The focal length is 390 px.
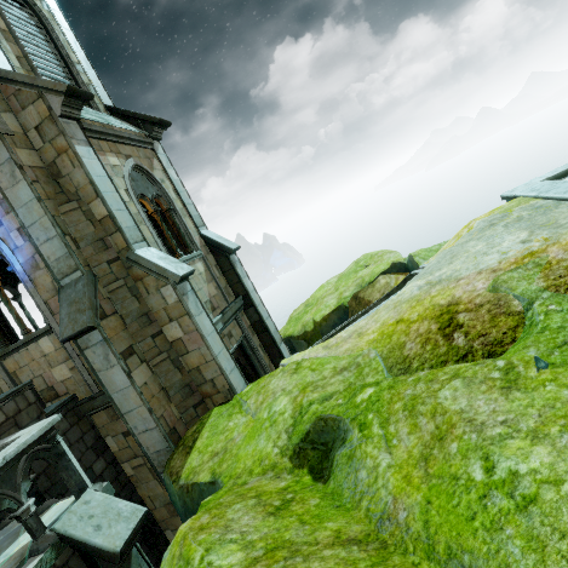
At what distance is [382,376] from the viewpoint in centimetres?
555

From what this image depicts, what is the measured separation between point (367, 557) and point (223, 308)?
9.40 metres

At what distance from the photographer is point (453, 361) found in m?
4.96

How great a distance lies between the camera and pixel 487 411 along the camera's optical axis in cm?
352

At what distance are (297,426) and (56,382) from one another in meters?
6.96

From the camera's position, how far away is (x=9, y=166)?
327 inches

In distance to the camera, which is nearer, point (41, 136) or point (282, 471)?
point (282, 471)

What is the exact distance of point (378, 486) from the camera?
3.82m

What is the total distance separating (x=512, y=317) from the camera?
4863mm

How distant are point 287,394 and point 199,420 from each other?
328cm

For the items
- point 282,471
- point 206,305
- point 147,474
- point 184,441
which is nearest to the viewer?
point 282,471

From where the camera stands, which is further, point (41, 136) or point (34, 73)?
point (34, 73)

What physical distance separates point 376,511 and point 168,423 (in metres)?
6.39

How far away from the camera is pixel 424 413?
3940mm

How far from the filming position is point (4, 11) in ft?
32.4

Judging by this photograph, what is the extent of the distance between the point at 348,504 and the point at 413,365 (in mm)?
2024

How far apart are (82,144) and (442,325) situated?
8.79m

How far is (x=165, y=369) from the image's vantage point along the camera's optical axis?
9.39m

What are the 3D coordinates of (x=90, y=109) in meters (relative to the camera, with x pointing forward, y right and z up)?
(11.55, -5.82, 5.23)

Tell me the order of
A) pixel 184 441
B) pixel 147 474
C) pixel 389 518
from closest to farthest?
1. pixel 389 518
2. pixel 184 441
3. pixel 147 474

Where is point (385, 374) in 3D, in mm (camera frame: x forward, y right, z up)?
(5534, 1443, -1295)

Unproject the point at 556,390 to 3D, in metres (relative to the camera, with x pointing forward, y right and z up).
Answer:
(3.33, 2.32, -0.91)

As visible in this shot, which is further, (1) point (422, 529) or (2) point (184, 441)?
(2) point (184, 441)
